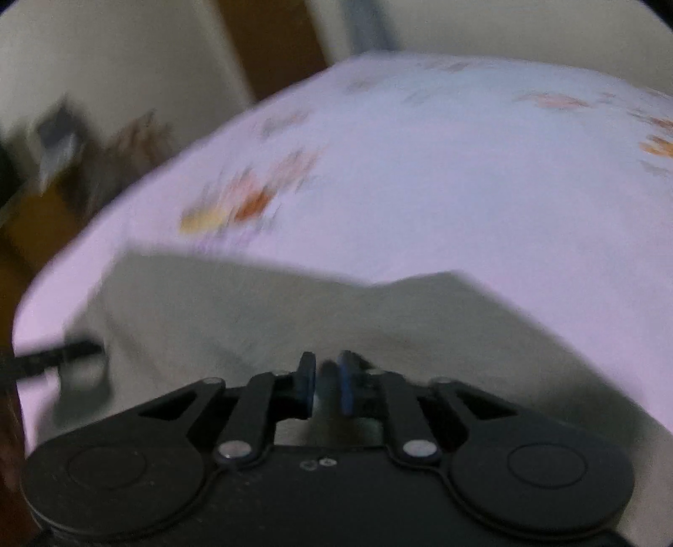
How far is the spot at pixel (83, 162) from where the picture was taken (centimeters)? No need to be exact. Answer in JSON. -> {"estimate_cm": 128}
The spot at pixel (538, 385) closer than 26 cm to the lens? Answer in JSON. -> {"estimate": true}
Camera-to-spot at pixel (443, 43) range (centimeters)? No need to be exact. Answer in JSON. -> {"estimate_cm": 112}
Estimate the distance between the camera and the spot at pixel (388, 82). Measure in centimeters. No need to be exact. Answer in JSON. -> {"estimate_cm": 60}
